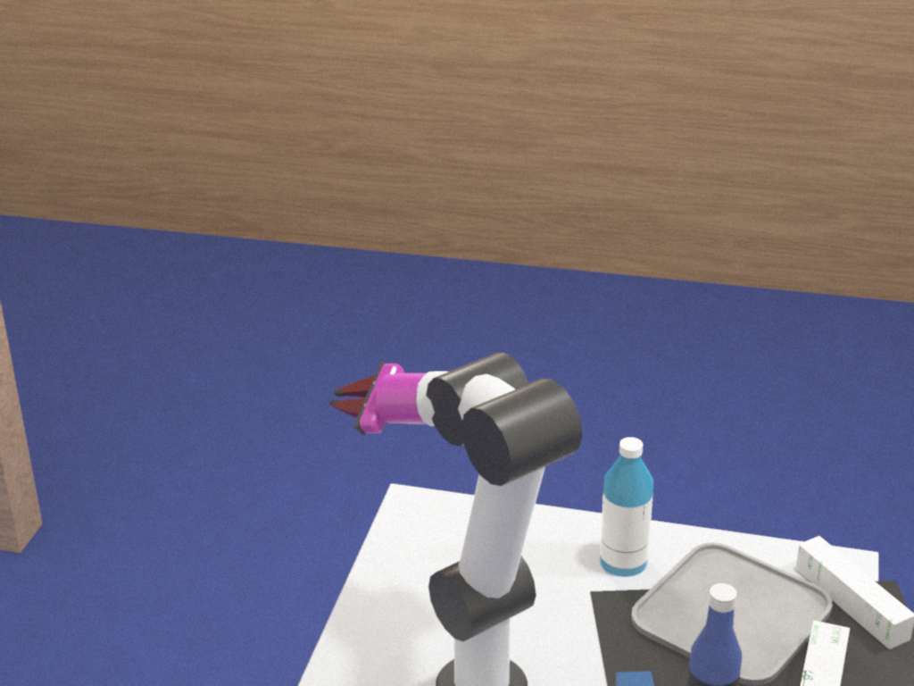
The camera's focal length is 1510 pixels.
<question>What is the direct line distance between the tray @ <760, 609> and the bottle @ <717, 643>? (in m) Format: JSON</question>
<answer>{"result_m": 0.32}</answer>
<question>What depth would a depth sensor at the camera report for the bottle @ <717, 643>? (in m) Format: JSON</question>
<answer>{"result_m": 1.74}</answer>
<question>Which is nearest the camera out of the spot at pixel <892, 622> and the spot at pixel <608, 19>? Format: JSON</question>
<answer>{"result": "spot at pixel <892, 622>"}</answer>
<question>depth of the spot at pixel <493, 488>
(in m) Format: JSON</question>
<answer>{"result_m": 1.64}</answer>
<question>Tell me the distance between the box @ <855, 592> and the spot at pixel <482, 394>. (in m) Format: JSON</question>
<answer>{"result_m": 0.65}</answer>
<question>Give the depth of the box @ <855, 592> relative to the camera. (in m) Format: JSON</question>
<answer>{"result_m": 2.01}</answer>
